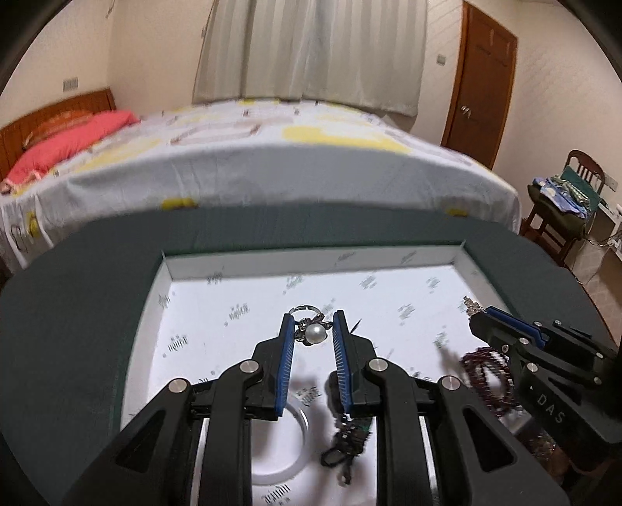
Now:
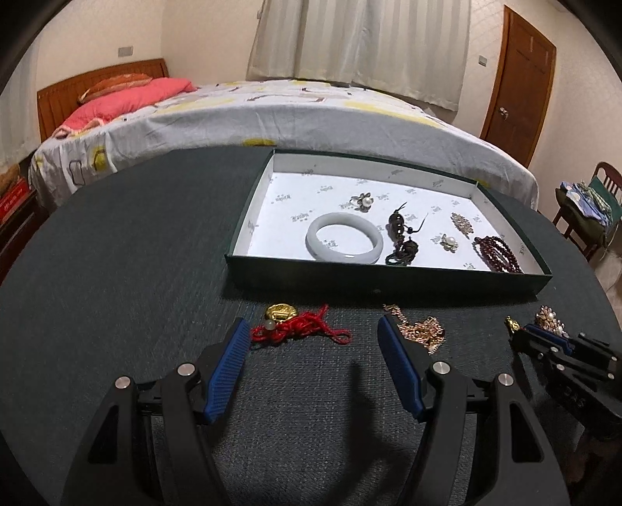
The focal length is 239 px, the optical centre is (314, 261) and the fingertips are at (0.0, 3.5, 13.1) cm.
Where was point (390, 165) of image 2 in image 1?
[333, 249]
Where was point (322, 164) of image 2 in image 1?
[231, 265]
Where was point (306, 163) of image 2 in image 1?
[209, 266]
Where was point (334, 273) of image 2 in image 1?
out of view
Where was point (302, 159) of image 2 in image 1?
[203, 262]
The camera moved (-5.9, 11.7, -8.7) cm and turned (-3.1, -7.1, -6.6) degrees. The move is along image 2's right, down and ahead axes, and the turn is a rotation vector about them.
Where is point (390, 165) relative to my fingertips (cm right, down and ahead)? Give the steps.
In image 1: (333, 249)
Lens distortion: too large to triangulate
Estimated depth: about 30.6 cm
Right of the camera: about 10.8 cm
Down from the camera: about -13.6 cm
From the fingertips = (right, down, depth) - fingertips = (10.8, -13.6, 30.6) - (0.0, 3.5, 13.1) = (10.8, -17.1, 17.5) cm
Between the fingers? no
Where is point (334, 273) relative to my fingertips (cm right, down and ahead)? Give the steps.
In image 1: out of view, so can't triangulate
Estimated depth: about 15.4 cm
Right of the camera = (x - centre x) * depth / focal length = (334 - 314) * 15.4 / 239 = 1.3 cm
Down from the camera = (y - centre y) * depth / focal length = (273 - 261) * 15.4 / 239 = 0.8 cm
From the fingertips = (right, down, depth) - fingertips = (1.3, 0.8, 15.4) - (0.0, 3.5, 13.1) = (1.3, -2.7, 2.3) cm
Between the fingers? no
